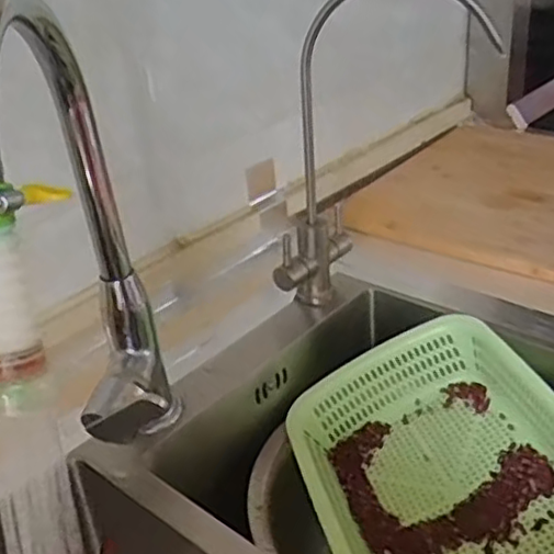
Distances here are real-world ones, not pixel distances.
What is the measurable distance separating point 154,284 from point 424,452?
1.037 ft

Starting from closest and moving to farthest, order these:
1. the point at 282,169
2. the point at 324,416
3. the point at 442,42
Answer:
the point at 324,416
the point at 282,169
the point at 442,42

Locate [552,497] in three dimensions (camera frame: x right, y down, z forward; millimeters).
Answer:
(224, 180, 578)

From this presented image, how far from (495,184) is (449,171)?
0.310ft

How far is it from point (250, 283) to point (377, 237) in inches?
6.95

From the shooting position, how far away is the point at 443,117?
3.728ft

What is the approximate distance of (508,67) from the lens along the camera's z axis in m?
1.127

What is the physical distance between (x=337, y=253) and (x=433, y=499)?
26.2 centimetres

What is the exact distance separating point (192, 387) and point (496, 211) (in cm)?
45.4

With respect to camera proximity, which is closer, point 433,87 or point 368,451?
point 368,451

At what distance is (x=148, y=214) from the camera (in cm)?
74.9

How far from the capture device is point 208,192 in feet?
2.669

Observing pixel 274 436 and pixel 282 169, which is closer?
pixel 274 436

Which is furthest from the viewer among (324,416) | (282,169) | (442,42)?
(442,42)

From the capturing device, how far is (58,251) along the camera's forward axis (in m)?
0.708

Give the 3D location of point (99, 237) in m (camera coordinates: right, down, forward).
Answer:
(-0.133, -0.030, 0.524)

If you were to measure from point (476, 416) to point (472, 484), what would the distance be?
0.074m

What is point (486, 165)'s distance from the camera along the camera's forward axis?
1.008 m

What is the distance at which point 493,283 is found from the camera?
76.5cm

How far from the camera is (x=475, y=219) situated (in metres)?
0.856

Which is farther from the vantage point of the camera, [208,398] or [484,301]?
[484,301]

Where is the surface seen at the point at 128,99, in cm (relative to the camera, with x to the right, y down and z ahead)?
(-14.5, -17.4, 68.5)

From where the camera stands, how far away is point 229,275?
79.0 centimetres
